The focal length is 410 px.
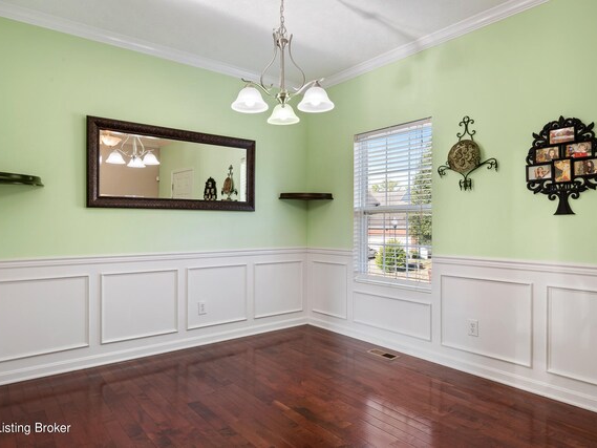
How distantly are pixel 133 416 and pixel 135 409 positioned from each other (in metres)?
0.08

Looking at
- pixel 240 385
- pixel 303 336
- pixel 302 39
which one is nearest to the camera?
pixel 240 385

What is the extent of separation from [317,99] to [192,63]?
76.8 inches

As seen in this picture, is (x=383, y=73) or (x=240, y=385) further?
(x=383, y=73)

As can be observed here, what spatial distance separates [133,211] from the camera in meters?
3.55

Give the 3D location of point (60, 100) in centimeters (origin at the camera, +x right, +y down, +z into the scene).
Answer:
(-186, -97, 319)

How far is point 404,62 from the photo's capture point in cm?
376

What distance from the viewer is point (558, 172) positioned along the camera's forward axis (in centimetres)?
280

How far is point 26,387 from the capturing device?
2.90 m

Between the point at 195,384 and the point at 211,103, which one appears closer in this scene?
the point at 195,384

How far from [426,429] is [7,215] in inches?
124

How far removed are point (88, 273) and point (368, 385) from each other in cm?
236

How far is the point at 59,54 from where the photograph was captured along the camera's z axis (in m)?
3.19

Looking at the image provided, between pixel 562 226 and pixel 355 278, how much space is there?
6.35 ft

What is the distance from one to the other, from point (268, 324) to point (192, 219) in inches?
55.4

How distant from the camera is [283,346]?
3888mm

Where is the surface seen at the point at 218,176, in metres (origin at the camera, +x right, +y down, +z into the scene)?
(-0.79, -0.47, 4.06)

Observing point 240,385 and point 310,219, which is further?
point 310,219

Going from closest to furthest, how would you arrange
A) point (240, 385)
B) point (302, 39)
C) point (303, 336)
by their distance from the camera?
point (240, 385), point (302, 39), point (303, 336)

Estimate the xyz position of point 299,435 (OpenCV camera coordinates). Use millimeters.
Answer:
(5, 1179, 2300)

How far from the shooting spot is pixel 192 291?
3879 millimetres

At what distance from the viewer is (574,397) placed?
2732 millimetres

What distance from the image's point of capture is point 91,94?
333 centimetres
